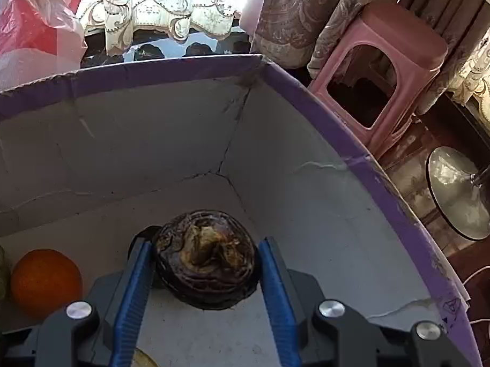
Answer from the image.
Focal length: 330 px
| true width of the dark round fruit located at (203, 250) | 1.4 inches. |
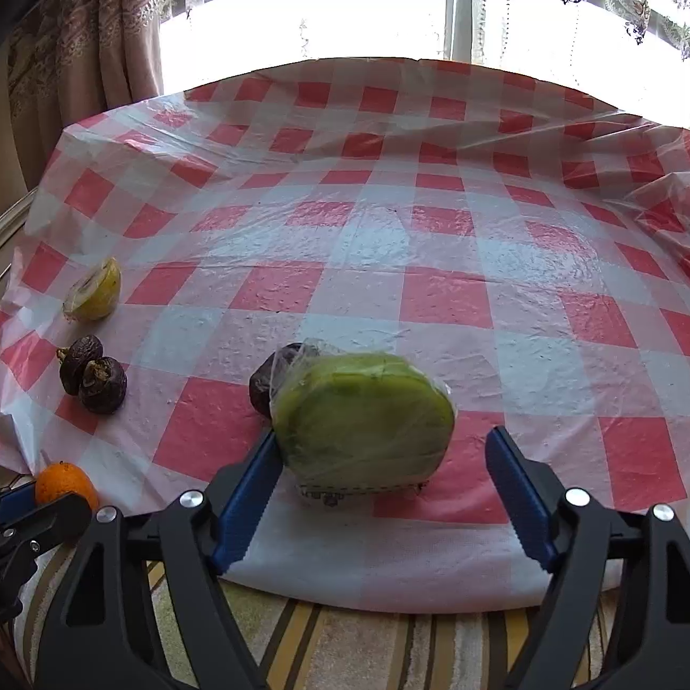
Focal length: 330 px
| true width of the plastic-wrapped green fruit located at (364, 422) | 2.3 inches. |
